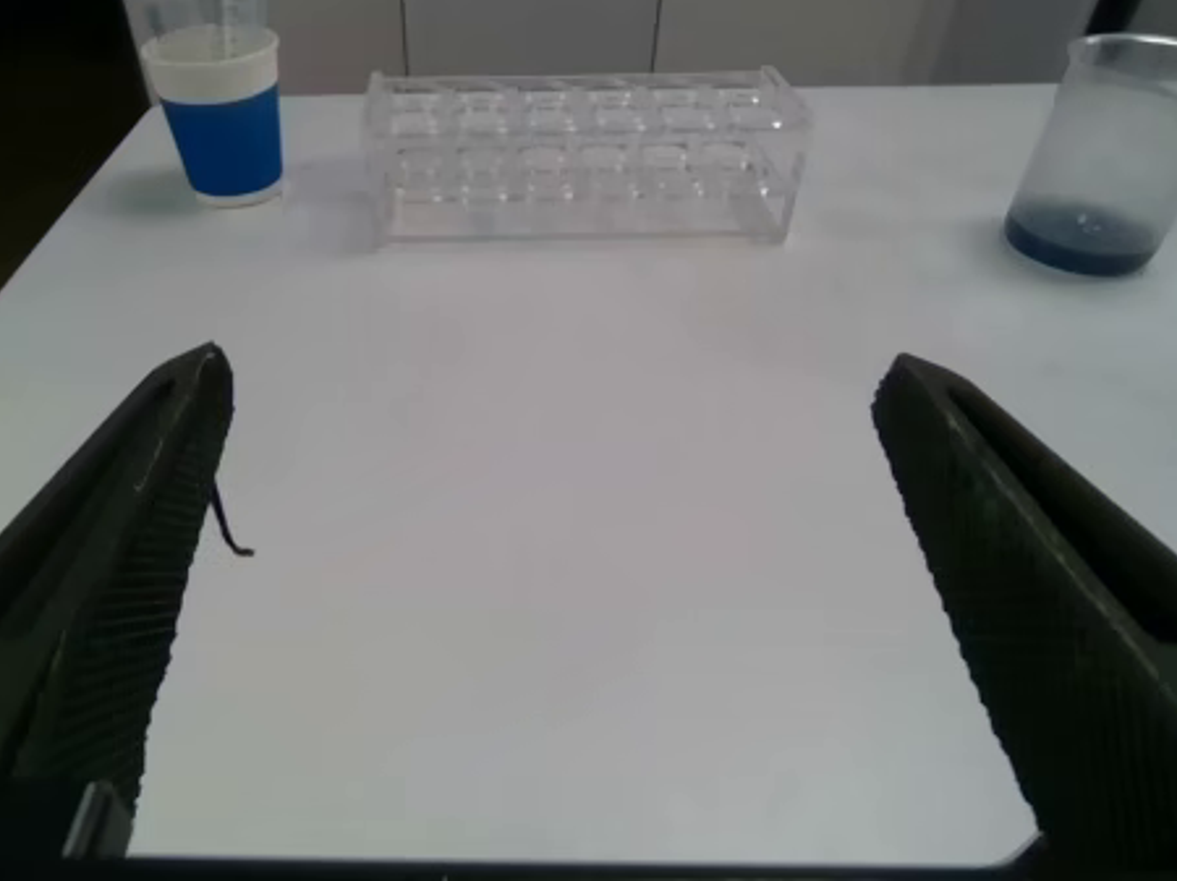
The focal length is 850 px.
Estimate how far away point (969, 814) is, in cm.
24.1
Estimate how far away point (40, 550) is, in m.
0.082
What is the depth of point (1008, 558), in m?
0.088
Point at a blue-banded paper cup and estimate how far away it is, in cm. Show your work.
Location: (218, 92)
Edges: (208, 26), (216, 204)
Apparent size = sqrt((216 - 208)^2 + (204 - 26)^2) = 178 px
True size: about 10.2 cm
Depth = focal length * true size / apparent size = 850 * 10.2 / 178 = 48.7 cm
